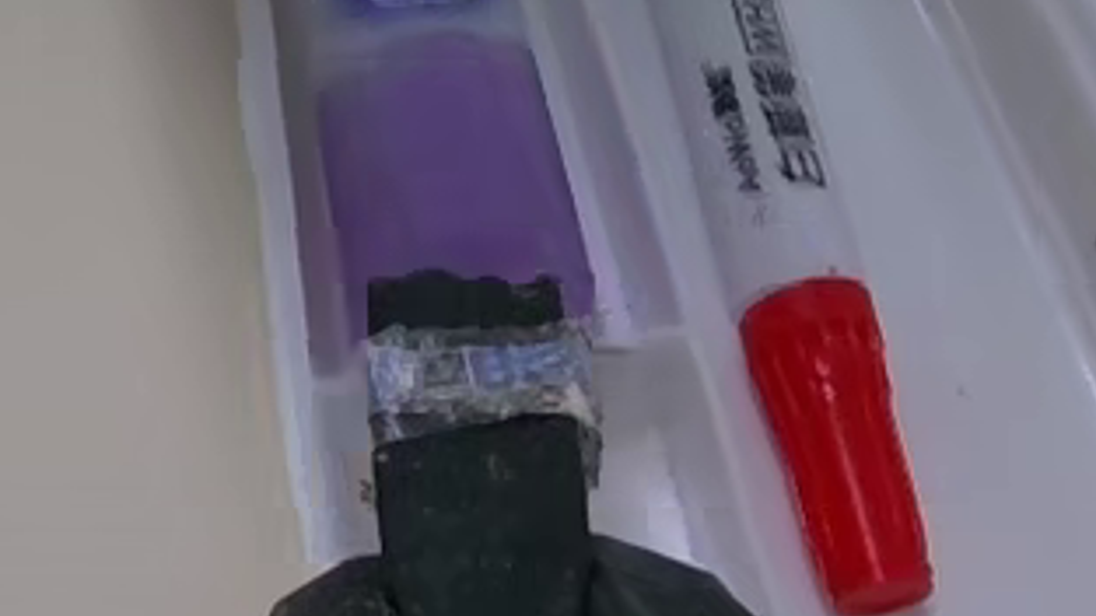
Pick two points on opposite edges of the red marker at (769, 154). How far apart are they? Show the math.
Physical size ≈ 1.4 cm
Endpoints: (698, 175), (819, 140)
Apparent size = √((819 − 698)² + (175 − 140)²) = 126 px
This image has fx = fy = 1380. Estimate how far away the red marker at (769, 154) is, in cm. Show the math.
Distance = focal length × physical size ÷ apparent size = 1380 × 1.4 ÷ 126 = 15.3 cm
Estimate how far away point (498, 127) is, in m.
0.148
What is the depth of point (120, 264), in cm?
16.5
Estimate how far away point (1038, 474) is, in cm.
14.3
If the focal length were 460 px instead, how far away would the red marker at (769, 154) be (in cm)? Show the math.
Distance = focal length × physical size ÷ apparent size = 460 × 1.4 ÷ 126 = 5.1 cm
